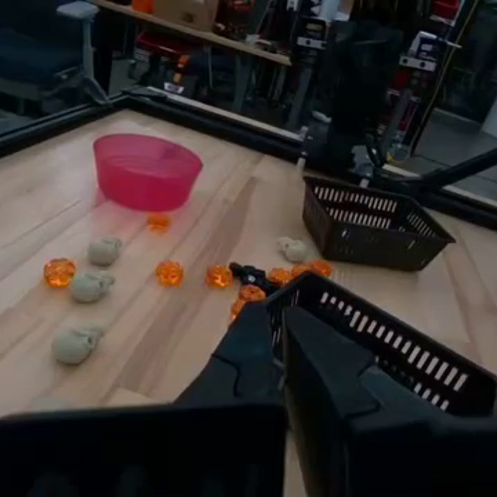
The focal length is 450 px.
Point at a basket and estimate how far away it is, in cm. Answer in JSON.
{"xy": [446, 380], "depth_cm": 30.7}
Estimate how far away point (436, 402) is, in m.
0.31
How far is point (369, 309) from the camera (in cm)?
32.9
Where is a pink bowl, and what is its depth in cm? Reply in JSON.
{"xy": [155, 180], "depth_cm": 45.0}
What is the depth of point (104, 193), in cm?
47.6
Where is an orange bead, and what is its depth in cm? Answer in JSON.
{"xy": [60, 268], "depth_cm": 33.9}
